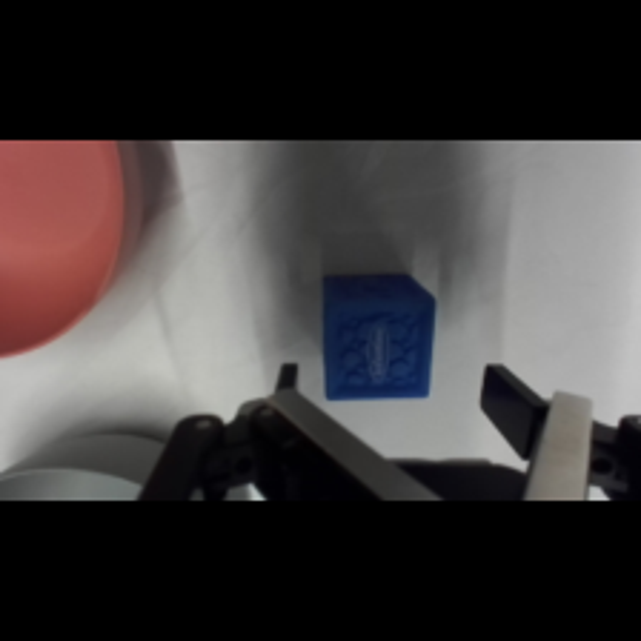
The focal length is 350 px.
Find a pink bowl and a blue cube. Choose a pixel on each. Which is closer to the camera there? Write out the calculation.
Pink bowl: at (61, 201), depth ≈ 19.3 cm
Blue cube: at (379, 330), depth ≈ 16.7 cm
Comparison: 16.7 < 19.3
Closer to the camera: blue cube
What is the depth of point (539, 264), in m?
0.201
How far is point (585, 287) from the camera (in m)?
0.205
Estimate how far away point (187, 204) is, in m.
0.191
